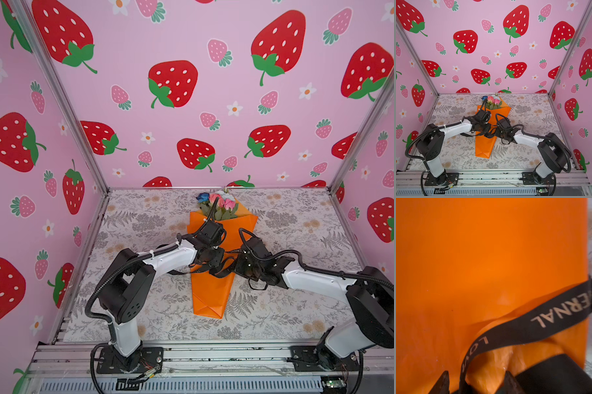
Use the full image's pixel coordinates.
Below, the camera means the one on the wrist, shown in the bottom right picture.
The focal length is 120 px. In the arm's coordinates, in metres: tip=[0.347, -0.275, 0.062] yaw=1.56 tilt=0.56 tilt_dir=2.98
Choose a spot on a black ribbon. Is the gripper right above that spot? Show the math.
Black ribbon: at (552, 314)
Where the gripper would land: (474, 367)
Gap right in the image ≈ 0.061 m
Gap up in the image ≈ 0.046 m
Image right, in the arm's axes = (cos(yaw), sin(yaw)) = (cos(1.56), sin(1.56)) = (0.011, 1.000)
Image up, in the arm's axes = (-sin(yaw), cos(yaw)) = (-1.000, 0.011)
Move = gap right * image right + gap up * image up = 0.061 * (0.011, 1.000) + 0.046 * (-1.000, 0.011) = (-0.045, 0.062) m
New position = tip + move = (0.347, -0.275) + (-0.045, 0.062) = (0.302, -0.213) m
Length of the move = sqrt((-0.045)^2 + 0.062^2) = 0.077 m
Lined up (within 0.02 m)? 0.077 >= 0.02, so no
